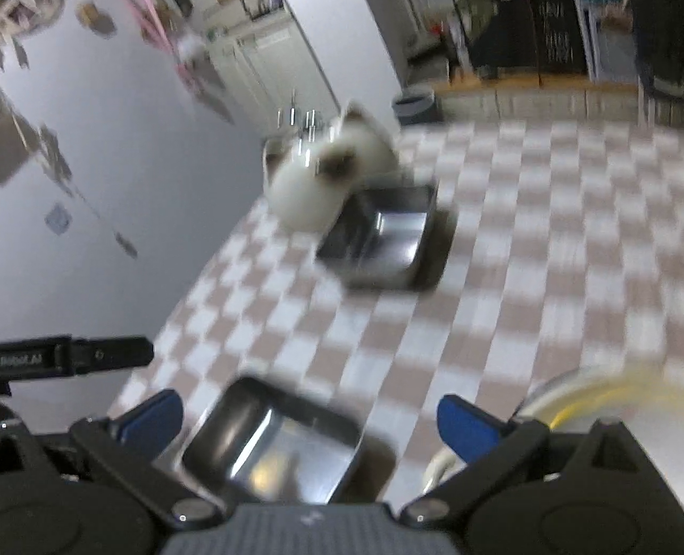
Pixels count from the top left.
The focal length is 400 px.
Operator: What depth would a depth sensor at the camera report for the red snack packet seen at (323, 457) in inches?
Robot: No red snack packet visible
